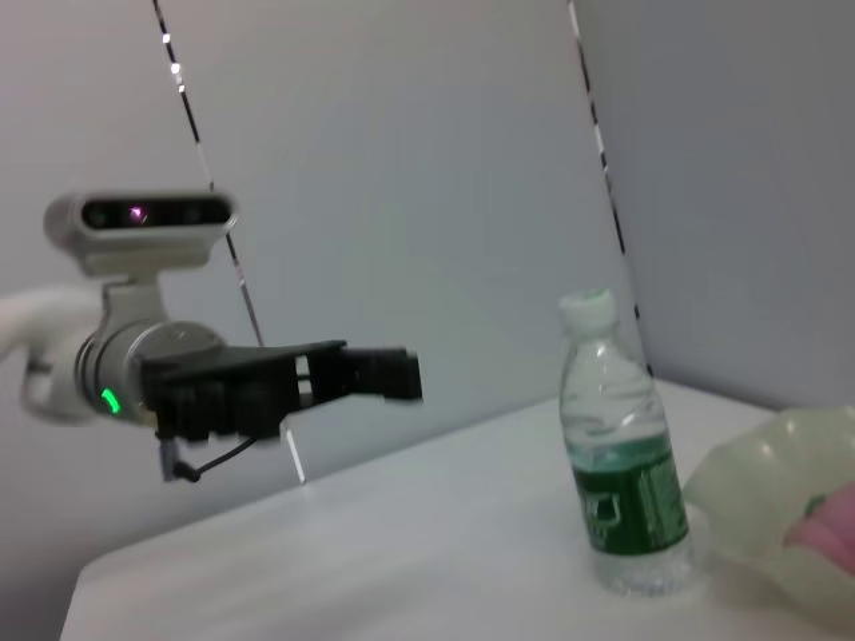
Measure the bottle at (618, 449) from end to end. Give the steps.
True size ≈ 17.8 cm
Endpoints: (586, 293), (649, 595)
Apparent size = sqrt((649 - 586)^2 + (595 - 293)^2) = 309 px
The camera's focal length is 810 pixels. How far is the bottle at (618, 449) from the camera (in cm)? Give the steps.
Depth = focal length * true size / apparent size = 810 * 17.8 / 309 = 46.7 cm
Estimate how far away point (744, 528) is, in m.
0.458
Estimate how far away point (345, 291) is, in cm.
81.8
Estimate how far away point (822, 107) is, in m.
0.564
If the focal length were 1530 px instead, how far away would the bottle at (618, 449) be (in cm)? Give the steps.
Depth = focal length * true size / apparent size = 1530 * 17.8 / 309 = 88.1 cm
